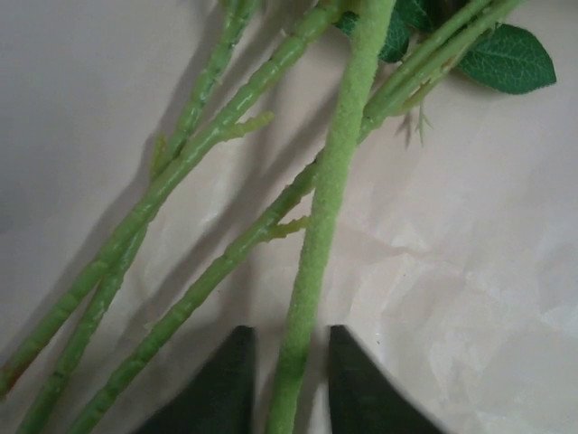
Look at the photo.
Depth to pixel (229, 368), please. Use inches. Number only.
2.7
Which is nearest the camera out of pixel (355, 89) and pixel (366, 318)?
pixel (355, 89)
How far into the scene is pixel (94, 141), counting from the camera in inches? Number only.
3.9
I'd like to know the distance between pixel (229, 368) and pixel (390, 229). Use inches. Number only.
2.6
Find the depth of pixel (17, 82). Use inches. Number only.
3.8
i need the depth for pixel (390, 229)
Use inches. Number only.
4.4
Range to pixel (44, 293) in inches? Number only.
3.6
